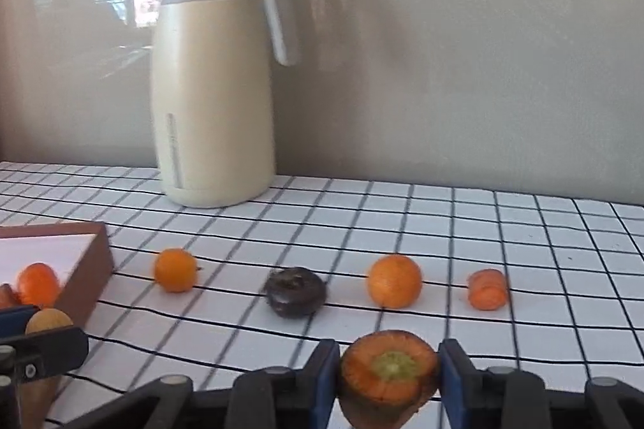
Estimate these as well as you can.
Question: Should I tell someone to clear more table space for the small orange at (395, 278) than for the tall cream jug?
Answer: No

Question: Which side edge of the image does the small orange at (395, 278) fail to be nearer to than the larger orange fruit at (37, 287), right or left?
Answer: Left

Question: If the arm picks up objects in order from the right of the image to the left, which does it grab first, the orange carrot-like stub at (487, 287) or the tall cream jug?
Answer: The orange carrot-like stub

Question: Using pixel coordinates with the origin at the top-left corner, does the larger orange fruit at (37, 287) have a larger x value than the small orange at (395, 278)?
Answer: No

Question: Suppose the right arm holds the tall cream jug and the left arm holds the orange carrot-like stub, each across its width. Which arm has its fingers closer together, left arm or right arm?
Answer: Left arm

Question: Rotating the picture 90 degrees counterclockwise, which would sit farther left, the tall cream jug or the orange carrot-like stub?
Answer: The tall cream jug

